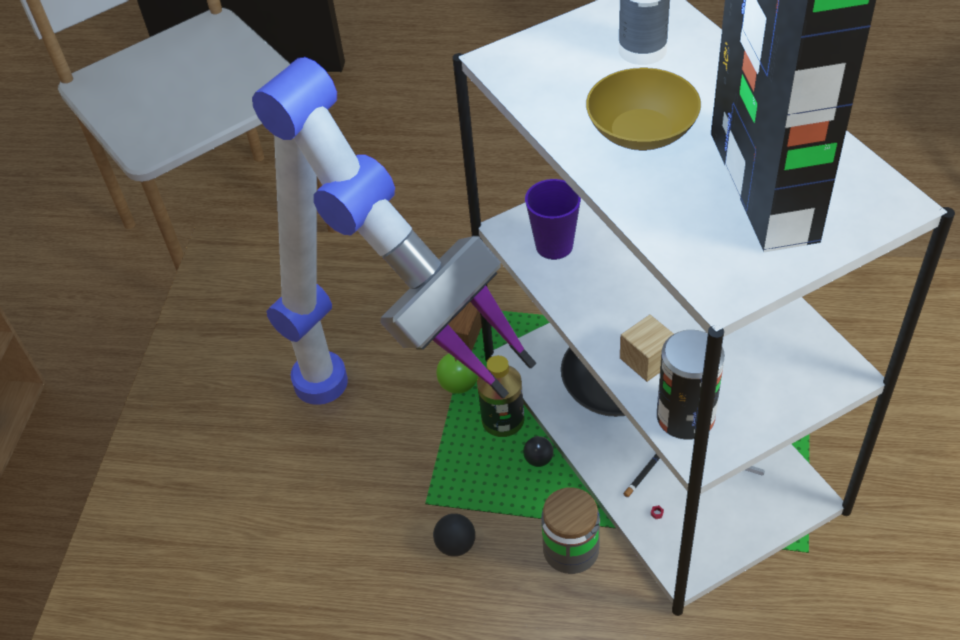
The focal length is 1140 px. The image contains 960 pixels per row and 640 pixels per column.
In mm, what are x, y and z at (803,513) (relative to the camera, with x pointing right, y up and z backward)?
(429, -257, -1517)

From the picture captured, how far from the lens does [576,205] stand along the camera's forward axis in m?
1.434

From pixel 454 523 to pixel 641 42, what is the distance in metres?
0.656

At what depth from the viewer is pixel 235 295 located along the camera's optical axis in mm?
1865

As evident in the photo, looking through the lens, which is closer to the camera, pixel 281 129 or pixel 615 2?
pixel 281 129

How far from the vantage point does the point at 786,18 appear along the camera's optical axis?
0.920 metres

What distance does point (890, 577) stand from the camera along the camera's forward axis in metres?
1.469

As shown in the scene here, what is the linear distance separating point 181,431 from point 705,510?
768 millimetres

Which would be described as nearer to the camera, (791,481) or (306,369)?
(791,481)

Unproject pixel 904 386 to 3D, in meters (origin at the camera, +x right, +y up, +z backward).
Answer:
(0.615, -0.096, -1.657)

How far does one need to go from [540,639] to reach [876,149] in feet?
6.248

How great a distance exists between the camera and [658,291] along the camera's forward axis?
1.423 meters

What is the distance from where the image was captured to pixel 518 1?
11.167ft

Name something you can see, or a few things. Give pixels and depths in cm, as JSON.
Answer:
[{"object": "block", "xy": [644, 346], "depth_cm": 130.9}, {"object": "ball", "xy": [538, 451], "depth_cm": 158.0}]

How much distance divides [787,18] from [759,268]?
0.814ft

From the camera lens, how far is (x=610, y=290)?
143.0cm

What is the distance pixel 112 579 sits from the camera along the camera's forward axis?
154.6 cm
